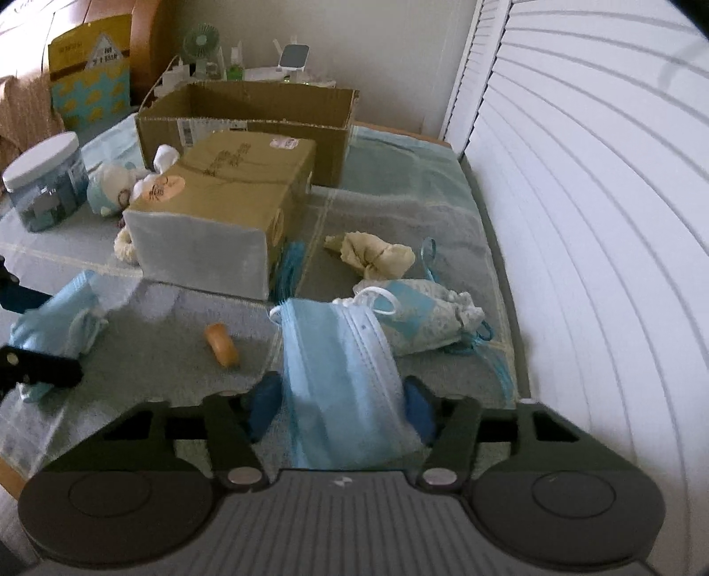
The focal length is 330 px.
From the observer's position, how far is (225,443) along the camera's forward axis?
6.7cm

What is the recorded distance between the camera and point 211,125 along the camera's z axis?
260mm

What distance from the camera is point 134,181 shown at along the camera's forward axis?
0.775ft

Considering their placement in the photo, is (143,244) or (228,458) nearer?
(228,458)

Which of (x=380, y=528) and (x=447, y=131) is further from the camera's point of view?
(x=447, y=131)

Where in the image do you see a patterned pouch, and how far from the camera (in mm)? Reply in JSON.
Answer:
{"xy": [425, 319], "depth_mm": 181}

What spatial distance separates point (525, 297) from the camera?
0.764ft

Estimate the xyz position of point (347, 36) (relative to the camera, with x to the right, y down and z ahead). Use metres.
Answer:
(0.009, -0.766, 0.716)

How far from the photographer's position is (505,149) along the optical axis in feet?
1.016

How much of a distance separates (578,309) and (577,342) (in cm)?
2.1

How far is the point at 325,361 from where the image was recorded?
13.5 cm

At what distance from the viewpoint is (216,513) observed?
0.148 feet

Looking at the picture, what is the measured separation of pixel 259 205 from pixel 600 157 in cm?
21.5

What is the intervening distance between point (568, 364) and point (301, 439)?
0.516ft

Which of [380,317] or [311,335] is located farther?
[380,317]

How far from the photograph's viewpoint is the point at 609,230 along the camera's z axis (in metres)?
0.140

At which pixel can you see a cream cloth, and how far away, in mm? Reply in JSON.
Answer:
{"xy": [372, 252], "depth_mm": 207}

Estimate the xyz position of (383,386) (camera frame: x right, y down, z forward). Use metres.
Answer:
(0.016, 0.033, 0.130)

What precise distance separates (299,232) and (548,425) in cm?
22.0
